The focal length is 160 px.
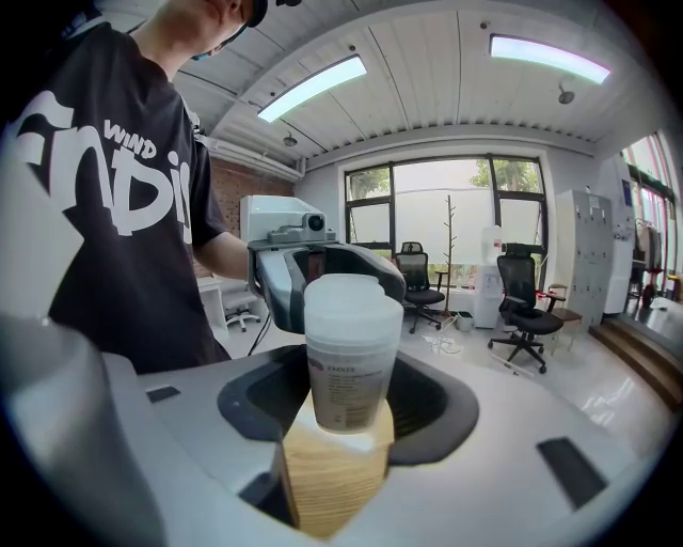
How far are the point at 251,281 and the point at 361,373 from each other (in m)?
0.132

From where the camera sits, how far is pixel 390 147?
2311 mm

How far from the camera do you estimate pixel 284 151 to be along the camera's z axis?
256.3cm

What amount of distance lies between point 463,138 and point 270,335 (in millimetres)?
3915

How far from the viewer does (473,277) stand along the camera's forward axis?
2.227 meters

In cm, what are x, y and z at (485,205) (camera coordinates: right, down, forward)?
(221.1, -99.5, 200.0)

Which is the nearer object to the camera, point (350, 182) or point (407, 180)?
point (407, 180)

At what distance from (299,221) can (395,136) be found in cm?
300.5

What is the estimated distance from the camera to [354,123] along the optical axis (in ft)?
6.371

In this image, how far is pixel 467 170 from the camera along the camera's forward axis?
2.035m

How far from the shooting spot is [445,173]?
2235mm

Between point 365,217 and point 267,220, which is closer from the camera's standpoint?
point 267,220

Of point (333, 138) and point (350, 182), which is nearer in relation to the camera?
point (333, 138)

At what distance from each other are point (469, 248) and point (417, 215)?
1.016 m

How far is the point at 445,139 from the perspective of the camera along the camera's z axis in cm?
183.5

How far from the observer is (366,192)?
9.749 feet

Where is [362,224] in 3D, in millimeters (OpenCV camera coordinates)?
(308, -847, 3090)

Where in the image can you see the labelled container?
(350, 358)
